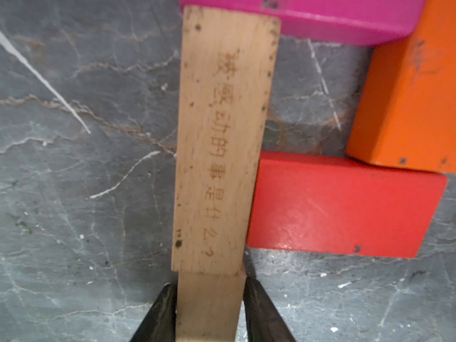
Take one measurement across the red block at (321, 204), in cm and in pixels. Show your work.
Real size ≈ 5.9 cm
Edge pixels: (254, 199), (434, 214)
Size in pixels = √((434 − 254)² + (214 − 199)²) = 181 px
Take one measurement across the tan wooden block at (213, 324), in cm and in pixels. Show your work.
Real size ≈ 2.4 cm
Edge pixels: (176, 323), (237, 326)
Size in pixels = √((237 − 176)² + (326 − 323)²) = 61 px
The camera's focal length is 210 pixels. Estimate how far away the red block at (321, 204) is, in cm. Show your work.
Depth = focal length × real size / size in pixels = 210 × 5.9 / 181 = 6.8 cm
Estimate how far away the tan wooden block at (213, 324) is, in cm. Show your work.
Depth = focal length × real size / size in pixels = 210 × 2.4 / 61 = 8.3 cm
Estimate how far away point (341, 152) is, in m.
0.08
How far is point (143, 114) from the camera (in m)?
0.07
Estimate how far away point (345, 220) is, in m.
0.07
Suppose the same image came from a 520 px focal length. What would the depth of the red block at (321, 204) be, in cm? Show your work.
Depth = focal length × real size / size in pixels = 520 × 5.9 / 181 = 17.0 cm
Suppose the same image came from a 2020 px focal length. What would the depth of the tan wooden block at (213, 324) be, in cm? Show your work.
Depth = focal length × real size / size in pixels = 2020 × 2.4 / 61 = 79.5 cm
